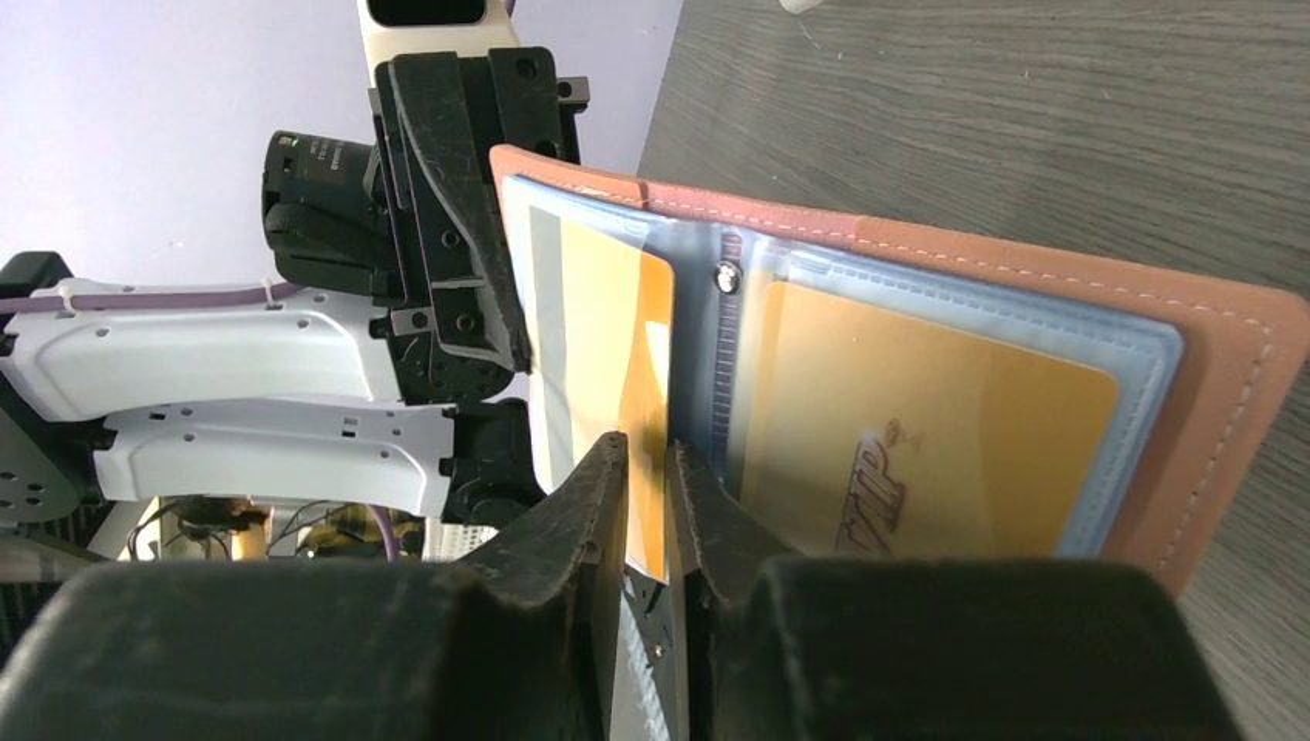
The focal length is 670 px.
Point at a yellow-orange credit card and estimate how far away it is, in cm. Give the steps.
Position in the image: (921, 436)
Edge pixels: (734, 400), (1078, 493)
Size in the image = sqrt((1078 - 734)^2 + (493 - 400)^2) = 356 px
True size: about 5.8 cm
Distance = focal length * true size / size in the image = 670 * 5.8 / 356 = 10.9 cm
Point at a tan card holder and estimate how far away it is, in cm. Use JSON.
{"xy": [1244, 323], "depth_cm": 7.8}
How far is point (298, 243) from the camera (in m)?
0.30
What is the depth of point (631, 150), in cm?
68.7
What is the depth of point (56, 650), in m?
0.03
